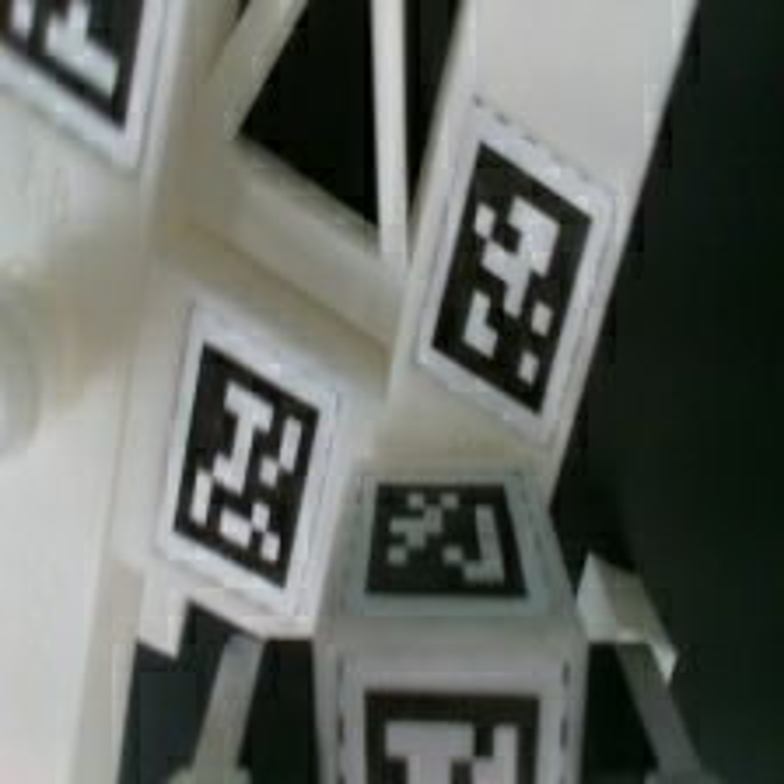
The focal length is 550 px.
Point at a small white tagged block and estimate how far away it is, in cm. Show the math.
Position in the image: (250, 442)
Opposite edges: (170, 451), (325, 477)
Span in pixels = √((325 - 170)² + (477 - 451)²) = 157 px
Real span ≈ 2.5 cm
Distance from the camera = focal length × real span / span in pixels = 550 × 2.5 / 157 = 8.8 cm
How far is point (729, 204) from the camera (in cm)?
18.8
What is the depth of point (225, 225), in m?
0.092
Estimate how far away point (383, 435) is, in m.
0.090
